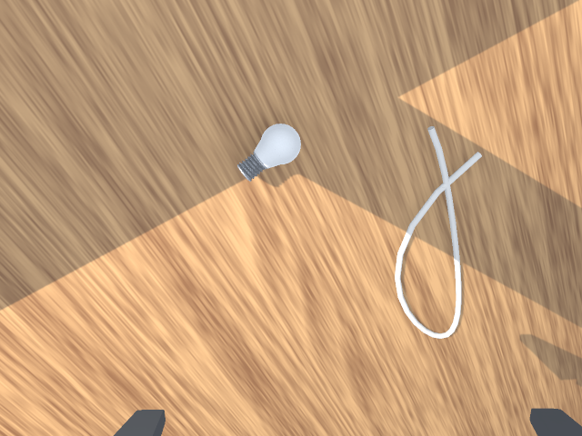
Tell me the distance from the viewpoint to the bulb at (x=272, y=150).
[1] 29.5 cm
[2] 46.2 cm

[1] 29.5 cm

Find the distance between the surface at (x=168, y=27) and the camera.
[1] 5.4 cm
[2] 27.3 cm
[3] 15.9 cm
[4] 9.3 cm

[2] 27.3 cm

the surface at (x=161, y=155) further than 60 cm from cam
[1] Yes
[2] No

[2] No

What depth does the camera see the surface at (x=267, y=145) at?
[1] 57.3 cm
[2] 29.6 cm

[2] 29.6 cm

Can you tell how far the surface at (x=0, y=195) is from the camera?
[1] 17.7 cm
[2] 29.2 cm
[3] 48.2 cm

[2] 29.2 cm

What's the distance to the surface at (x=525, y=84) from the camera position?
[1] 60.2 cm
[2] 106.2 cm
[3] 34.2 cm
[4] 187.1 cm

[3] 34.2 cm

